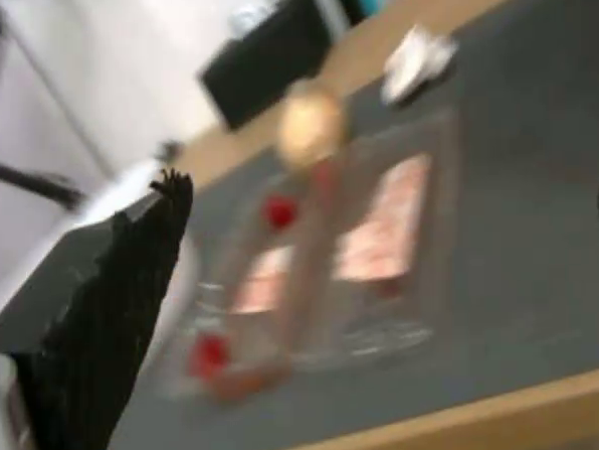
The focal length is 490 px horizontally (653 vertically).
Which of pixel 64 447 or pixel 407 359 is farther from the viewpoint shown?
pixel 407 359

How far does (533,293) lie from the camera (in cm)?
25.5

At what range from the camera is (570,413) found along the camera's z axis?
0.209 m

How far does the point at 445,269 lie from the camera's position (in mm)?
301

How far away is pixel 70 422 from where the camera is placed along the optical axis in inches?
3.22

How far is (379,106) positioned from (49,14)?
0.802 meters

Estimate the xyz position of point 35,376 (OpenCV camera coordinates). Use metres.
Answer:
(-0.038, 0.016, 0.076)

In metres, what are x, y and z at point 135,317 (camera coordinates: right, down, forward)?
(-0.031, 0.013, 0.101)

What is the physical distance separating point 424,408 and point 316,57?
1.983 ft

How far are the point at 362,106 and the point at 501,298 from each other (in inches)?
13.17

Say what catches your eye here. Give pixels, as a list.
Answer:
- clear hinged plastic tray (326, 252)

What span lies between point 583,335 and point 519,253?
64 mm

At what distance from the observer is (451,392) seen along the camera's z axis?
9.42 inches

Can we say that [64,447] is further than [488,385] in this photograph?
No

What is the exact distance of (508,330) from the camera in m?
0.248

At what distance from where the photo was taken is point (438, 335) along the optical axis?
26.8 cm

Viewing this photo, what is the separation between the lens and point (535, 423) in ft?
0.706
